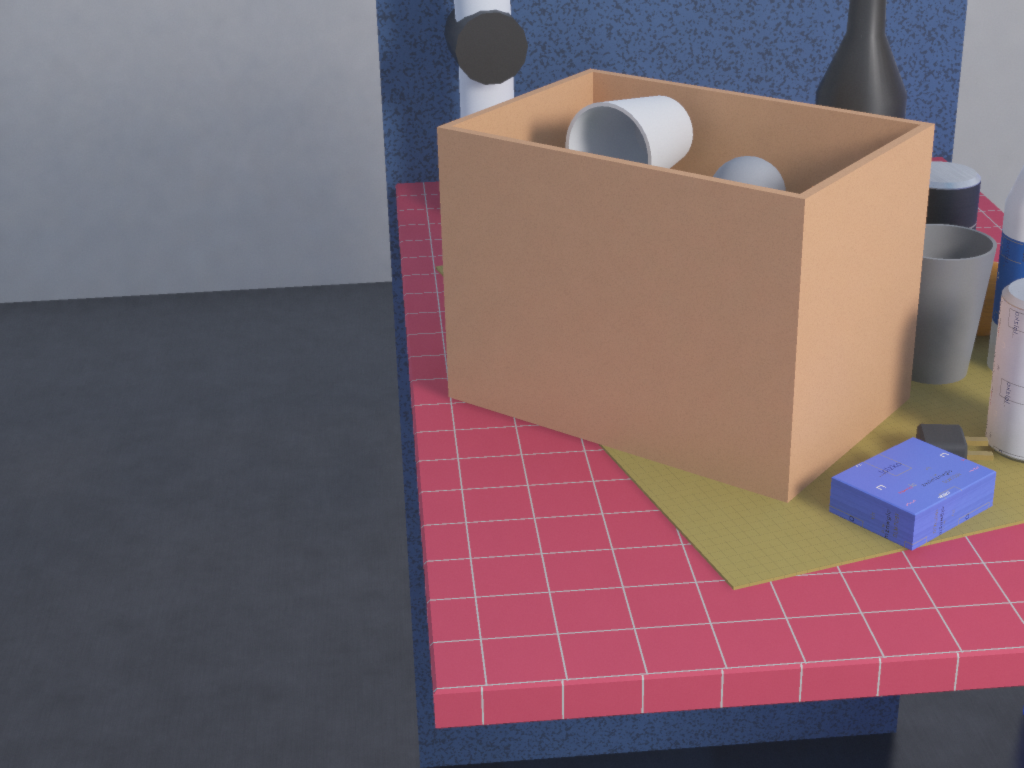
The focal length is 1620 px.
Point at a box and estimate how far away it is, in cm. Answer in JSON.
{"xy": [912, 492], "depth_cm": 107.0}
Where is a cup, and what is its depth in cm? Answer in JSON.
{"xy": [624, 136], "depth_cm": 128.0}
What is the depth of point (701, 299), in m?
1.099
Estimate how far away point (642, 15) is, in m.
1.724
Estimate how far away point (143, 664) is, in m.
2.345
